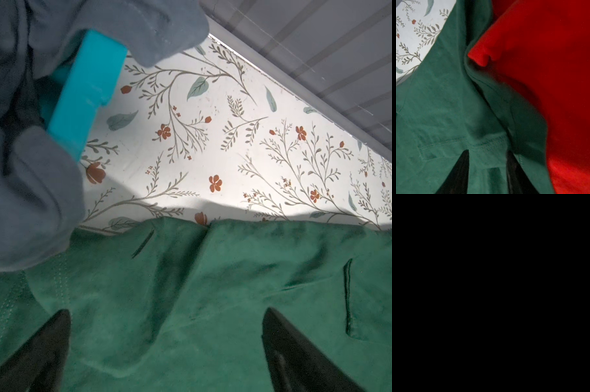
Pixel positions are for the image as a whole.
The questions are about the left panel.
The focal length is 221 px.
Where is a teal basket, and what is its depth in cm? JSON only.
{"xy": [86, 95], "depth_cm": 8.3}
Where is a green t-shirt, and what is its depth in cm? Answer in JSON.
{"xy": [225, 288], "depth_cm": 20.2}
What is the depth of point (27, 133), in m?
0.078
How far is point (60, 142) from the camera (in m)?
0.078
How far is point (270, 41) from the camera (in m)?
0.278
